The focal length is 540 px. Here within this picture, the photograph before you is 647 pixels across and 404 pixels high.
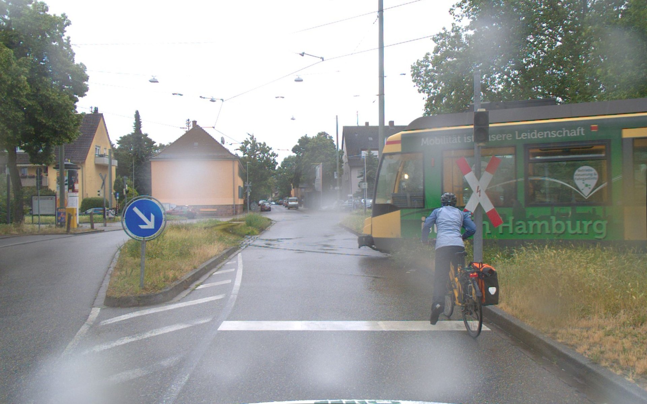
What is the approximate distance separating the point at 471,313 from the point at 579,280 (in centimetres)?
156

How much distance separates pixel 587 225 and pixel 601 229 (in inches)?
10.1

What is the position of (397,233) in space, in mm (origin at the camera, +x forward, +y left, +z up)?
(12842, -1621, -772)

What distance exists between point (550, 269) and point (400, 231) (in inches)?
210

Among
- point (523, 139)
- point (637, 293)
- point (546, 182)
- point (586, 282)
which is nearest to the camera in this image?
point (637, 293)

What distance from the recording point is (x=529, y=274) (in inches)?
305

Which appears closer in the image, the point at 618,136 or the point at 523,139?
the point at 618,136

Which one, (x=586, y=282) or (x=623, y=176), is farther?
(x=623, y=176)

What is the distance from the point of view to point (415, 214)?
12600 millimetres

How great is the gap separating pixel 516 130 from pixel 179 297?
7.66m

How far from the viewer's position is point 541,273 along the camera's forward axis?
25.1 ft

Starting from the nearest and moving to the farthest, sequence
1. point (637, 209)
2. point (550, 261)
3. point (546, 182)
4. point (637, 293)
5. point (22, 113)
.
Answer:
point (637, 293) < point (550, 261) < point (546, 182) < point (637, 209) < point (22, 113)

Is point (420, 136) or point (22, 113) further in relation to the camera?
point (22, 113)

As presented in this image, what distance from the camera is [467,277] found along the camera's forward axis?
6.31 m

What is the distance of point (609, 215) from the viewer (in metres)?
10.9

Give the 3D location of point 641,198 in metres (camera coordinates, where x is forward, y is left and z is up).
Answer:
(10.66, -6.13, 0.00)

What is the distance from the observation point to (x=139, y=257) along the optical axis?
12.8 m

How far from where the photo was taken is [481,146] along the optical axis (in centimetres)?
1185

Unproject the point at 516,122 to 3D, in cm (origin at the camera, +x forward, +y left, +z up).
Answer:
(1172, -405, 157)

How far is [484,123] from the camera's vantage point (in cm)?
1215

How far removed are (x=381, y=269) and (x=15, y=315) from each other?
6675 mm

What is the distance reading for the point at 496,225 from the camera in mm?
9800

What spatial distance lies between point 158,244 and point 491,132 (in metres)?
8.59
